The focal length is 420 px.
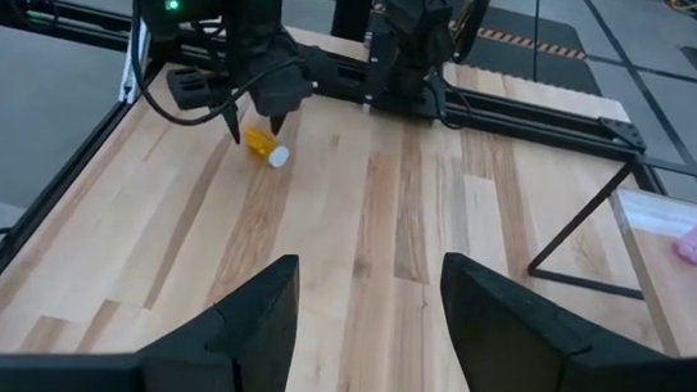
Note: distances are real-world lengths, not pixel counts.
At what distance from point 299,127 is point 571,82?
2476mm

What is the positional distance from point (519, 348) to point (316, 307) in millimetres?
350

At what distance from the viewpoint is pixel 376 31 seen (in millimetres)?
723

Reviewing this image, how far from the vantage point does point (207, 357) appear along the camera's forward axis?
56 millimetres

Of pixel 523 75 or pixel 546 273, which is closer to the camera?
pixel 546 273

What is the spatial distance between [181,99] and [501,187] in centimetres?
41.3

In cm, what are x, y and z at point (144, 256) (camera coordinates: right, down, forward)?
(-20.3, 6.0, 40.4)

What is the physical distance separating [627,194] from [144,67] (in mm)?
587

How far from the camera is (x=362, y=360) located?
14.90 inches

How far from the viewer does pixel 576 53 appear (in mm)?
2805

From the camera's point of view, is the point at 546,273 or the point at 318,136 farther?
the point at 318,136

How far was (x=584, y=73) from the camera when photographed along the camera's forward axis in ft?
8.634

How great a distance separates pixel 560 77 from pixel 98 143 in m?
2.666

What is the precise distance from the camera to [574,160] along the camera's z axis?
0.639 meters

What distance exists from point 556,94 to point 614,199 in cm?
45.2

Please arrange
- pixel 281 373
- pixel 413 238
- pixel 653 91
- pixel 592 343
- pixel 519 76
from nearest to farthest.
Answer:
1. pixel 592 343
2. pixel 281 373
3. pixel 413 238
4. pixel 519 76
5. pixel 653 91

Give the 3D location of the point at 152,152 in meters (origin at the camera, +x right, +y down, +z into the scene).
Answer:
(-0.238, -0.053, 0.494)

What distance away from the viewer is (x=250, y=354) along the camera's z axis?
0.211 ft

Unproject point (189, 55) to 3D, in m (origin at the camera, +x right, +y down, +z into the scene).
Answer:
(-0.238, -0.208, 0.612)

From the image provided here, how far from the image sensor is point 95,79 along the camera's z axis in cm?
177.3

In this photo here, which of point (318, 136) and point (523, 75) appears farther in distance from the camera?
point (523, 75)

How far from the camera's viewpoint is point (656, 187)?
60.2 cm

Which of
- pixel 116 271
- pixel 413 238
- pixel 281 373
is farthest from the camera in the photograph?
pixel 413 238
